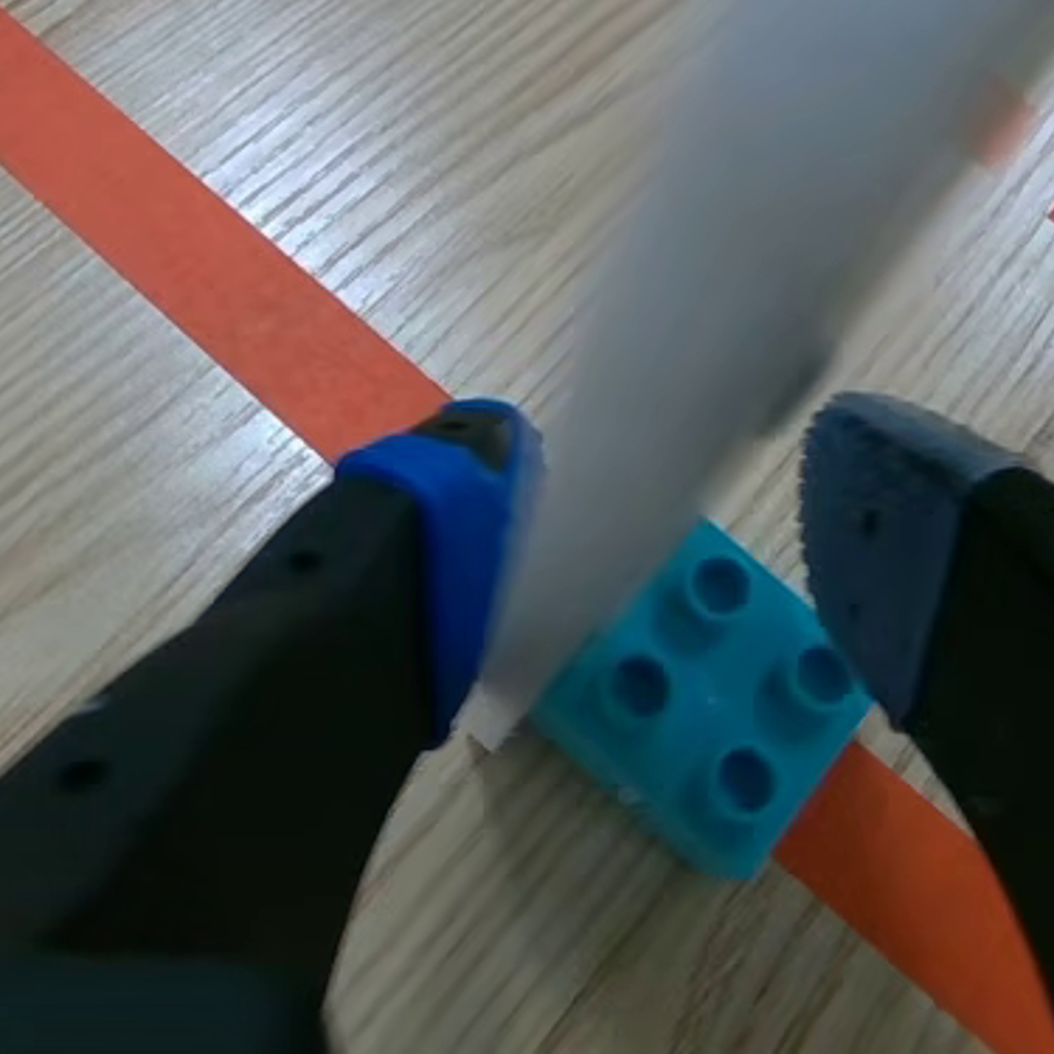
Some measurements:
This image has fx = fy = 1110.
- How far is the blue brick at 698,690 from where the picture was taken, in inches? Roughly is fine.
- Maybe 5 in.
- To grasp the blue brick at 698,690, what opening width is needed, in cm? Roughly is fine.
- Roughly 3 cm.
